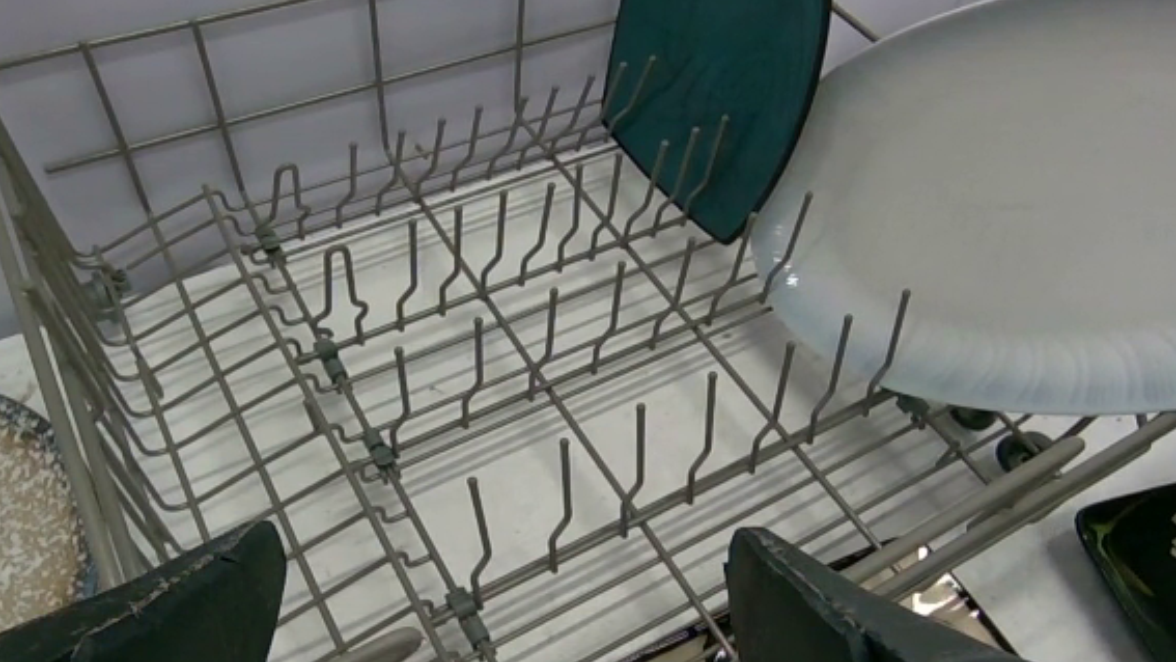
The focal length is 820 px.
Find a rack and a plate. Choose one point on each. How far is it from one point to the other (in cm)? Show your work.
Rack: at (465, 355), depth ≈ 53.9 cm
Plate: at (1004, 162), depth ≈ 39.7 cm
Offset in the image plane ≈ 28.7 cm
Depth offset = 53.9 - 39.7 = 14.2 cm
Straight-line distance = √(offset in the image plane² + depth offset²) = √(28.7² + 14.2²) = 32.0 cm
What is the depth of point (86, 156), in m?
0.487
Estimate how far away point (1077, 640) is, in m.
0.457
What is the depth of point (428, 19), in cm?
53.4
